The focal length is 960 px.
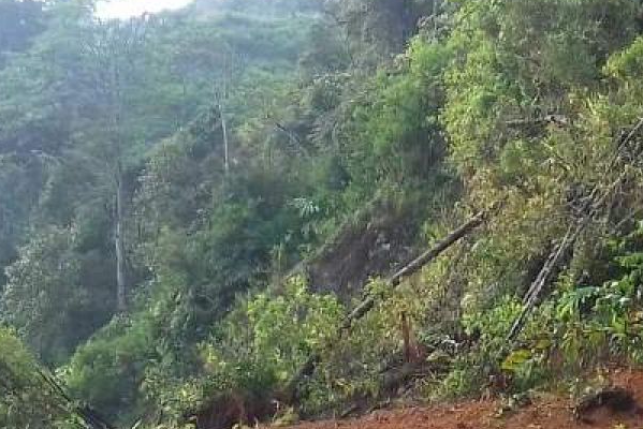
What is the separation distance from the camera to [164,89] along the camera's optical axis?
26.6 meters

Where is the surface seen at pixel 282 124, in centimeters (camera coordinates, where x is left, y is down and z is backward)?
(75, -180, -1977)

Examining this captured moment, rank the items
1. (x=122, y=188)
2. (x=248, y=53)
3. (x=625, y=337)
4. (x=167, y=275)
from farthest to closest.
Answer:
(x=248, y=53), (x=122, y=188), (x=167, y=275), (x=625, y=337)

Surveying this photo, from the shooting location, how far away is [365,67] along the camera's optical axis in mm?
20373

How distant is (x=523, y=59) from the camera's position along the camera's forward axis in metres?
10.0

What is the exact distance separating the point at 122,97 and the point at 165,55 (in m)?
2.04

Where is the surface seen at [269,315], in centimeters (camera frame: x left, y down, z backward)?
(47, 94, -895)

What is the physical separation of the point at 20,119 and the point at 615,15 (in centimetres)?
1886

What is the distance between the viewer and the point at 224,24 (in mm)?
35679

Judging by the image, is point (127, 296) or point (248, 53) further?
point (248, 53)

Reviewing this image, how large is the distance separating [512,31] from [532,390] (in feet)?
15.8

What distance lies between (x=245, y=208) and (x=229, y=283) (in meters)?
1.58

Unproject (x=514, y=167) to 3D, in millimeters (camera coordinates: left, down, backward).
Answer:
(-1722, -419, -8468)

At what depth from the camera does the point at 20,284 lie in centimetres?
2172

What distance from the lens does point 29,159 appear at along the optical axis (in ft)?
85.7

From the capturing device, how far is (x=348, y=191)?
16925 mm

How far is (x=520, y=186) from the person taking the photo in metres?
8.24

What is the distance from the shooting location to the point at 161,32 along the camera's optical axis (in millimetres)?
29208

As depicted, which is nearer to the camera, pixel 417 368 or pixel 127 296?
pixel 417 368

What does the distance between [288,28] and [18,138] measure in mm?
12898

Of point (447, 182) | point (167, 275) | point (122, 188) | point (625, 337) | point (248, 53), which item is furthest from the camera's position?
point (248, 53)

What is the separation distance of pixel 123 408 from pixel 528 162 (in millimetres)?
11484
